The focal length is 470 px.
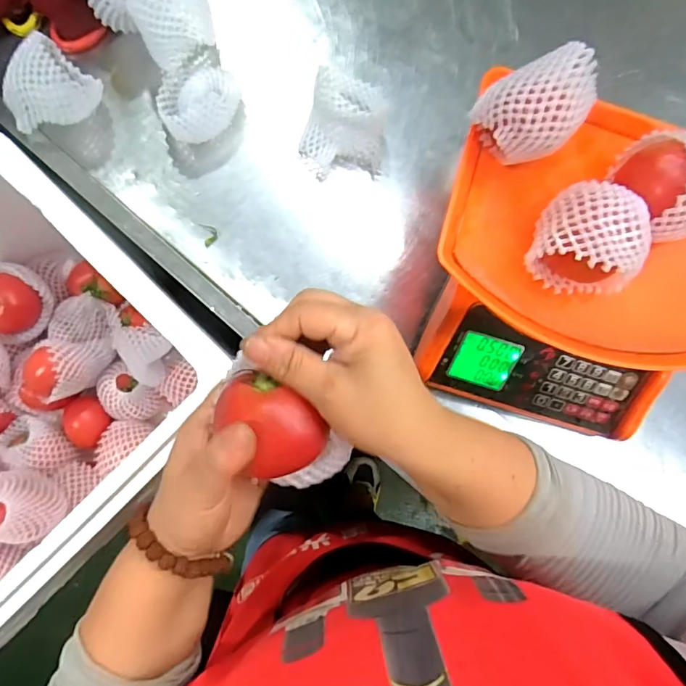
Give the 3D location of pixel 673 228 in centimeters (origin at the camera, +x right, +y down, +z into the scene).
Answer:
(26.0, -9.0, 37.0)

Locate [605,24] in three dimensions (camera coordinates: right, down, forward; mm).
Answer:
(320, -390, 574)

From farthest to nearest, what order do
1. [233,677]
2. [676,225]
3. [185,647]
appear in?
[676,225] > [185,647] > [233,677]

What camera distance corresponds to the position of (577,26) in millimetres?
564

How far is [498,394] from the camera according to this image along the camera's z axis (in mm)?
475

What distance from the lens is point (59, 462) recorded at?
0.600 metres

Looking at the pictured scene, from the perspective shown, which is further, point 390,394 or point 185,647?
point 185,647

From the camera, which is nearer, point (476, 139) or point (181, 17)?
point (476, 139)

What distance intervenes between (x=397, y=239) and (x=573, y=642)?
397 millimetres

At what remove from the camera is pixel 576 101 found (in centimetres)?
34.5

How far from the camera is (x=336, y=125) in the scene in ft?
1.600

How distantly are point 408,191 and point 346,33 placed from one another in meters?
0.195

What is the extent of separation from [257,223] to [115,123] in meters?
0.183

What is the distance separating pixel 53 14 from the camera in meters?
0.493

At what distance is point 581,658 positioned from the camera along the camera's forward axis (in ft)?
0.658

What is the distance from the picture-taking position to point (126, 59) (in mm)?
510

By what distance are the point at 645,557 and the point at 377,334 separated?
210 mm

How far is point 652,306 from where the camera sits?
39.5 cm

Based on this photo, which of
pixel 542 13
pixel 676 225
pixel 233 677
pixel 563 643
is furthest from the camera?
pixel 542 13

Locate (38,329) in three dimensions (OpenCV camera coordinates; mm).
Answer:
(-390, -17, 601)

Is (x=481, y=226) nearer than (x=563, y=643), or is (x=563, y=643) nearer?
(x=563, y=643)

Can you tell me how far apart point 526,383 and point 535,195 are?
7.04 inches

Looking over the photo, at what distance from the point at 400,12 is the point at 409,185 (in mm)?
208
